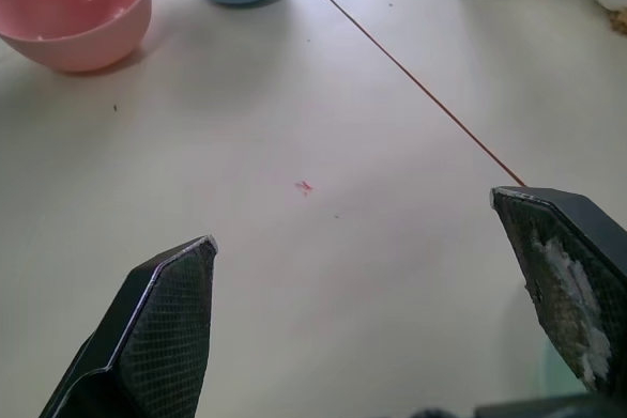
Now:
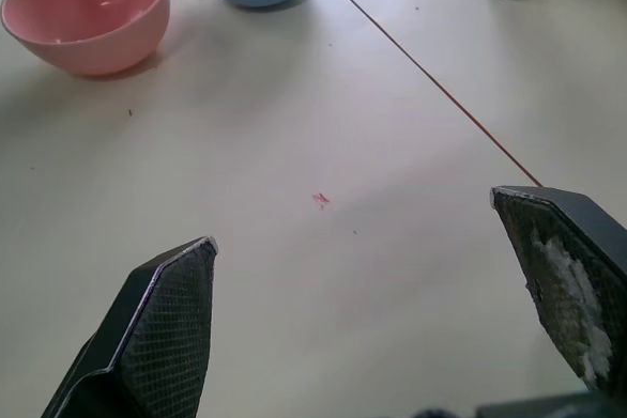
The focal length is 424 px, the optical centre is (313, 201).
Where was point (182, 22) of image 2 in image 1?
[163, 19]
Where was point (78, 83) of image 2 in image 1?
[62, 80]
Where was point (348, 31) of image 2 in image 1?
[325, 27]
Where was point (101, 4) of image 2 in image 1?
[82, 2]
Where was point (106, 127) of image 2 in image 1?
[92, 122]
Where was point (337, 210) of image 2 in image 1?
[320, 196]
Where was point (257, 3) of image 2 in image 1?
[237, 1]
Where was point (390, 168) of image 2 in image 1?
[368, 157]
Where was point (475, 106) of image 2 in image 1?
[447, 97]
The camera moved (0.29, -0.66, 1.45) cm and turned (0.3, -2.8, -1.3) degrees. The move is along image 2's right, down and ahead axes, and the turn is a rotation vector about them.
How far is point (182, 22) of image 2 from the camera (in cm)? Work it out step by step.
Match in image 1: (163, 19)
Lens distortion: small
Corrected for the turn = (163, 19) rotated by (-0.3, 2.8, 1.3) degrees = (190, 21)
Disparity in x = 190 - 182 = 8 px, too small to triangulate
Depth by eye ~ 37.0 cm
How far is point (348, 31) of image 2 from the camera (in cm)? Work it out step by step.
Match in image 1: (325, 27)
Lens distortion: small
Corrected for the turn = (325, 27) rotated by (-0.3, 2.8, 1.3) degrees = (350, 30)
Disparity in x = 350 - 348 = 2 px, too small to triangulate
Depth by eye ~ 37.5 cm
